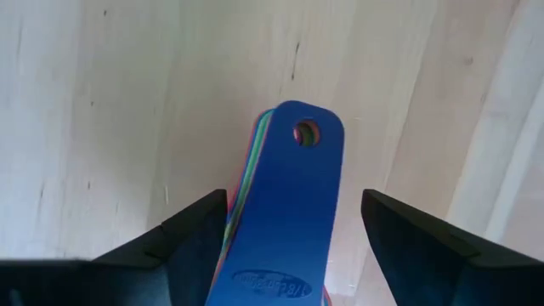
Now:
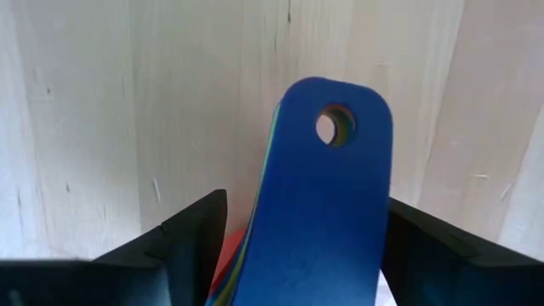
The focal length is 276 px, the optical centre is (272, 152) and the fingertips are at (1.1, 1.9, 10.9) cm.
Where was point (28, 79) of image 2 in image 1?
[76, 92]
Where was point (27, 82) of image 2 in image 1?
[75, 95]
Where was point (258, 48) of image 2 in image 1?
[267, 91]
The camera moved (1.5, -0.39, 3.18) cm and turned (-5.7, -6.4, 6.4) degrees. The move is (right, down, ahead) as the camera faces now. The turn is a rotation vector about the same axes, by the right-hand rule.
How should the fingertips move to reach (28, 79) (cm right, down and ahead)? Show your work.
Same point in image 1: (76, 92)
Lens distortion: small
With the camera's turn undone = (76, 92) rotated by (5.7, 6.4, -6.4) degrees = (109, 88)
Disparity in x = 109 - 28 = 81 px
Pixels from centre = 109 - 272 = -163 px
Depth = (focal length · move right - pixels from centre · move ahead) / disparity = (276 · 1.5 - (-163) · 3.18) / 81 = (414 - (-518.34)) / 81 = 932.34 / 81 = 11.5 cm
Right of the camera = (x - centre x) · depth / focal length = (28 - 272) · 11.5 / 276 = -10.2 cm
Down from the camera = (y - centre y) · depth / focal length = (79 - 152) · 11.5 / 276 = -3.0 cm
From the fingertips = (right, down, depth) - fingertips = (-10.2, -3.0, 11.5) - (1.1, 1.9, 10.9) = (-11.3, -4.9, 0.6) cm
Between the fingers? no
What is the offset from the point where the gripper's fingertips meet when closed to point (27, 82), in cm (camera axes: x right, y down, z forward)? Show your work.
Same point in image 1: (75, 95)
Lens distortion: small
With the camera's turn undone = (75, 95) rotated by (5.7, 6.4, -6.4) degrees = (109, 91)
Disparity in x = 109 - 27 = 82 px
Pixels from centre = 109 - 272 = -163 px
Depth = (focal length · move right - pixels from centre · move ahead) / disparity = (276 · 1.5 - (-163) · 3.18) / 82 = (414 - (-518.34)) / 82 = 932.34 / 82 = 11.4 cm
Right of the camera ≈ -10.3 cm
Down from the camera ≈ -2.9 cm
From the fingertips = (right, down, depth) - fingertips = (-10.3, -2.9, 11.4) - (1.1, 1.9, 10.9) = (-11.4, -4.8, 0.5) cm
Between the fingers? no
